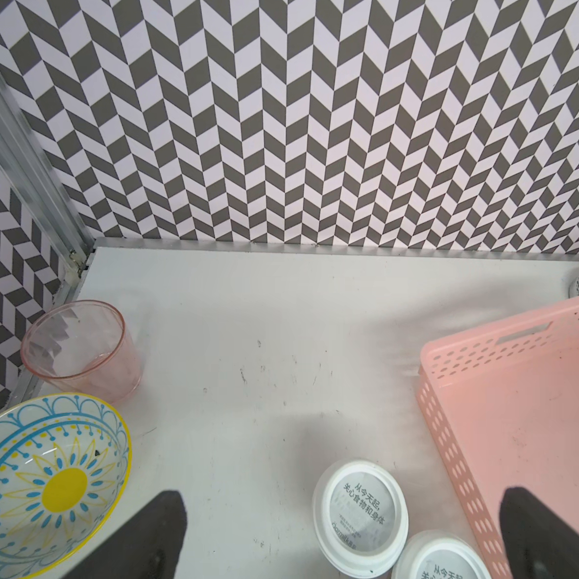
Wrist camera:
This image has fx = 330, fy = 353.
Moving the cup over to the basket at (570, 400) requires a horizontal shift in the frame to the right.
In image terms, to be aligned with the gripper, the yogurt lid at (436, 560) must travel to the left.
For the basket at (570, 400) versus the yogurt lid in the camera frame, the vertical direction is up.
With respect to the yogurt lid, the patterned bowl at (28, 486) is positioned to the left in the frame.
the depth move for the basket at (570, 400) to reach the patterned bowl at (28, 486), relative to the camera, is closer
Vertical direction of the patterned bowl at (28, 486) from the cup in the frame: down
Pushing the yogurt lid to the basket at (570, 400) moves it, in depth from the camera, farther
